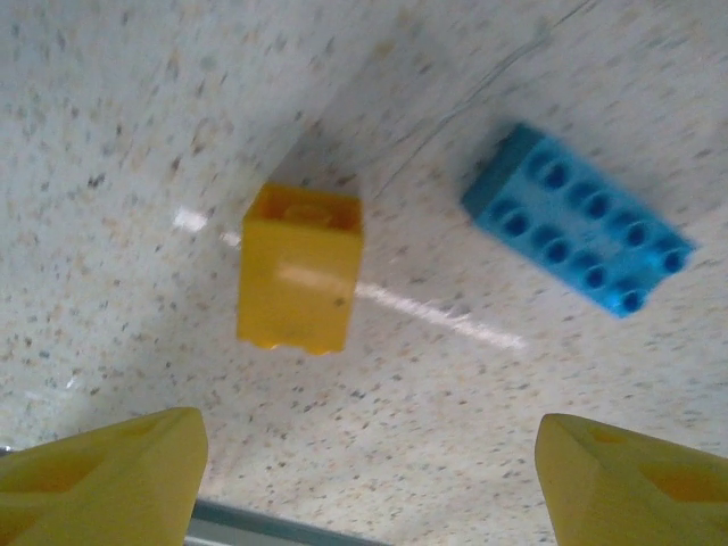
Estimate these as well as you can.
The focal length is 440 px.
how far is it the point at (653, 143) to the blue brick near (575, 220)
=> 40 millimetres
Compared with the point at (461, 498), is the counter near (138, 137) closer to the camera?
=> Yes
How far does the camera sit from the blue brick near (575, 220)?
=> 126 millimetres
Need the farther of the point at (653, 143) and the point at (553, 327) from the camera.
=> The point at (553, 327)
